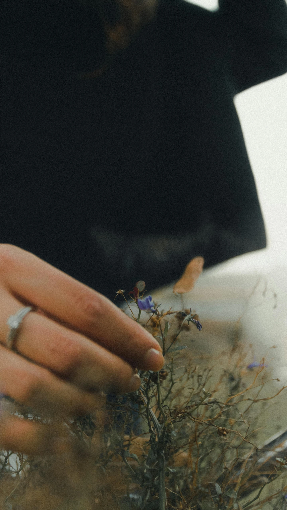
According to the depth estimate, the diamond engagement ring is 16.8 cm from the camera.
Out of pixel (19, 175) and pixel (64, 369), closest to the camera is pixel (64, 369).
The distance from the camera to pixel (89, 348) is 16.8 cm.
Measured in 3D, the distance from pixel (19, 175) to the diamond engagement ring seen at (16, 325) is 11.4 cm.
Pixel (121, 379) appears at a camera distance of 17.1 cm.
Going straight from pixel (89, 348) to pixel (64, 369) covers 1.2 cm.
